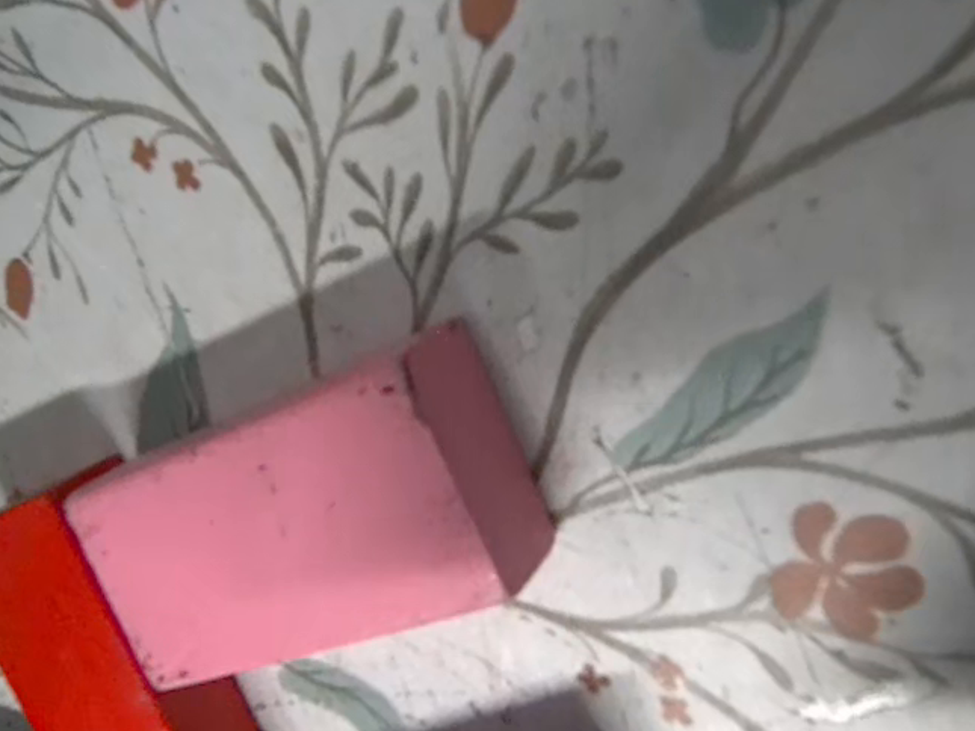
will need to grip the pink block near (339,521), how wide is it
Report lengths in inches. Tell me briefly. To grasp the pink block near (339,521), the gripper must open about 1.1in.
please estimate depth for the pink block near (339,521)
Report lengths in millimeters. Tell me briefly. The pink block near (339,521) lies at roughly 118mm from the camera.
